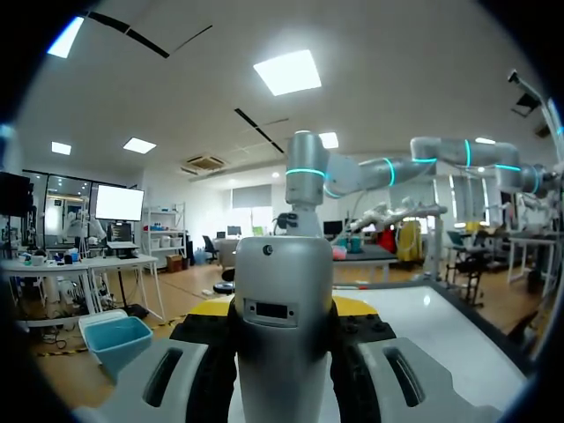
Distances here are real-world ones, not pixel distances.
Straight-line distance, point (178, 228) to point (292, 133): 3.9 m.
Comparing point (257, 159) and point (225, 65), the more distant object is point (257, 159).
The z-distance from the camera to point (424, 109) is 1.8 m.
The estimated depth of point (178, 228) from the camera is 4.6 m.
Comparing point (229, 261) with point (292, 133), the nearer to the camera is point (292, 133).
The distance separating point (309, 173) and point (225, 65) is roughly 1.8 m.
Measured from the camera, point (309, 173) is 0.4 m away.
